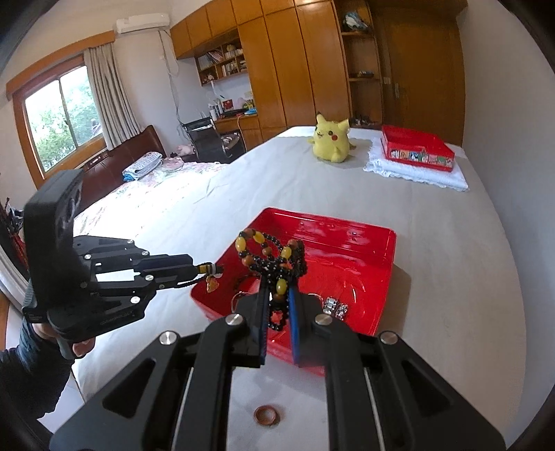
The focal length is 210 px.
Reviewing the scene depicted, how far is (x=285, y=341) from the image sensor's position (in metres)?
0.268

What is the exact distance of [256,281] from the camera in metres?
0.359

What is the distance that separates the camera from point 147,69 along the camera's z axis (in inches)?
72.72

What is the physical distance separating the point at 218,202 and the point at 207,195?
0.073 metres

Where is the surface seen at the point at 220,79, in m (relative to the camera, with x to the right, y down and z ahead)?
(-0.868, -2.223, 2.540)

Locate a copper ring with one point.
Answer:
(266, 415)

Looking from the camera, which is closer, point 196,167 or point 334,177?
point 334,177

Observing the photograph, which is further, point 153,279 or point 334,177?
point 334,177

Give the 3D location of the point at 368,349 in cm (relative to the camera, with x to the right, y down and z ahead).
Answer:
(3.3, 4.4, 6.3)

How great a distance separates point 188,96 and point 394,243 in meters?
3.414

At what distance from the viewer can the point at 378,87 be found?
165.7 centimetres

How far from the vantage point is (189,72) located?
2.430 meters

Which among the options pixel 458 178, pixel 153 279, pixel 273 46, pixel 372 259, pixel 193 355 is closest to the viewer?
pixel 193 355

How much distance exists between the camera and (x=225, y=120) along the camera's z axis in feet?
8.192

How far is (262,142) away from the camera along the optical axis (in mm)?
2503

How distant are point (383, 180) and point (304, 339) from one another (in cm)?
58.5

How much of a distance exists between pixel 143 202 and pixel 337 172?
1.684 meters

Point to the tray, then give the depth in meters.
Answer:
(368, 243), 0.341 meters

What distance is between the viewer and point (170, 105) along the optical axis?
236.3 cm
